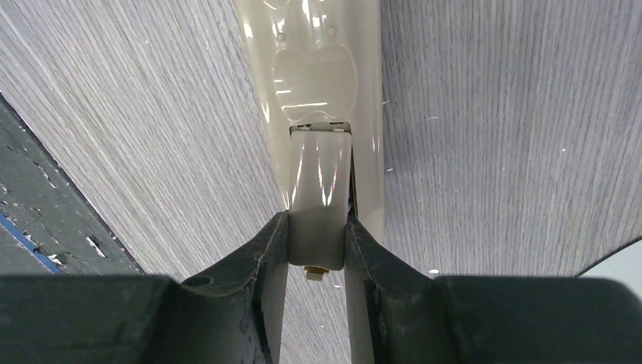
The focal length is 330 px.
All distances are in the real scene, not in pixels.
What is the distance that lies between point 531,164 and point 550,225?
4.4 centimetres

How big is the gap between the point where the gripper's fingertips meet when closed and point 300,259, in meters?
0.025

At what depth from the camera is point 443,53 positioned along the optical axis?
12.9 centimetres

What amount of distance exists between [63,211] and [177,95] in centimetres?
11.6

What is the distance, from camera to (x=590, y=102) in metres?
0.135

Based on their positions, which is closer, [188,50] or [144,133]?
[188,50]

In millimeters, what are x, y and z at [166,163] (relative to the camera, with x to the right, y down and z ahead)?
(-81, -10, 169)

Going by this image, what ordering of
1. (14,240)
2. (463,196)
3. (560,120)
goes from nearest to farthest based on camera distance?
(560,120), (463,196), (14,240)

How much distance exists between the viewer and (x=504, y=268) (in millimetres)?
195

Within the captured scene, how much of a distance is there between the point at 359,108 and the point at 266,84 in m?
0.035

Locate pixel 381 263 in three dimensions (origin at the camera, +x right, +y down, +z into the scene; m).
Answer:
(0.015, 0.021, 0.087)

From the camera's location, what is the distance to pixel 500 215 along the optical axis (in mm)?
173

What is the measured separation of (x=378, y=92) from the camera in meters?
0.121

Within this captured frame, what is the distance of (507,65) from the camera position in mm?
130

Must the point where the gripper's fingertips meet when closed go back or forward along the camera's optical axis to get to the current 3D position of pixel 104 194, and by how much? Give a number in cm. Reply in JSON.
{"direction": "forward", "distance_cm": 3.5}

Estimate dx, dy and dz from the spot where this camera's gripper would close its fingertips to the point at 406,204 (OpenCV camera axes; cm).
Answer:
(4.7, -0.6, 2.4)

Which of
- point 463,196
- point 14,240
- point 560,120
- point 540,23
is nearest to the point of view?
point 540,23

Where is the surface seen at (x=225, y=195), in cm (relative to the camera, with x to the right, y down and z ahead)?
(-5.3, 0.7, 17.9)

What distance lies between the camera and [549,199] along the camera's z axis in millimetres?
165

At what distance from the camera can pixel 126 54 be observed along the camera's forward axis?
0.138 metres

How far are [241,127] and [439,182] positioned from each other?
100mm

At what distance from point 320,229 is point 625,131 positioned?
0.140 meters

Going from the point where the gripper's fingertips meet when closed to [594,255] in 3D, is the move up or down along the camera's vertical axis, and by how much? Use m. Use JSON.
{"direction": "down", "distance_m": 0.024}

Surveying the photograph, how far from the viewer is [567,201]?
164 mm

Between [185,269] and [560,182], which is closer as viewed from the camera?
[560,182]

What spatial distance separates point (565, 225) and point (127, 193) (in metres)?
0.240

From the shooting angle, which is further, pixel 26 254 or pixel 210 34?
pixel 26 254
